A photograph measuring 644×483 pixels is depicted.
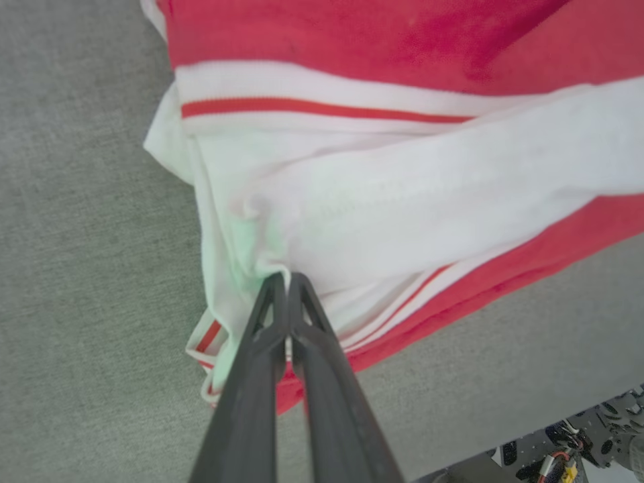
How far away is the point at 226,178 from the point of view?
0.11 meters

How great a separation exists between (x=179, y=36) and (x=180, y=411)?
0.460 feet

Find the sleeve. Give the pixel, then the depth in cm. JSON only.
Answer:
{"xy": [431, 194], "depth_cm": 12.8}

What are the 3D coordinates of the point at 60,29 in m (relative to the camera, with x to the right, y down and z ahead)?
(-0.092, -0.075, 0.100)

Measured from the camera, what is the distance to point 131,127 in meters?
0.11

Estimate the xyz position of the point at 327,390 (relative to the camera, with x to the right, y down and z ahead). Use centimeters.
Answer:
(0.1, 2.9, 6.5)

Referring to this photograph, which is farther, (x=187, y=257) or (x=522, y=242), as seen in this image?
(x=522, y=242)

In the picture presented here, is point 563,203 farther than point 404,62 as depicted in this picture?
Yes

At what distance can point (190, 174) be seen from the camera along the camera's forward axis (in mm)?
112

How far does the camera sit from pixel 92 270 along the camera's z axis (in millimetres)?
111

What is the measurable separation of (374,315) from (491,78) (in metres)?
0.11

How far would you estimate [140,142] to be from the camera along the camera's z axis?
4.31 inches

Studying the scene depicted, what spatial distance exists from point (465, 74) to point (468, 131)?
0.02 m

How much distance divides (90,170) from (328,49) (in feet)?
0.31

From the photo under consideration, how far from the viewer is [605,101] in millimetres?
148

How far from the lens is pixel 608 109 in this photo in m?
0.15

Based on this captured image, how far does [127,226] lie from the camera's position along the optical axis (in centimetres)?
11.2
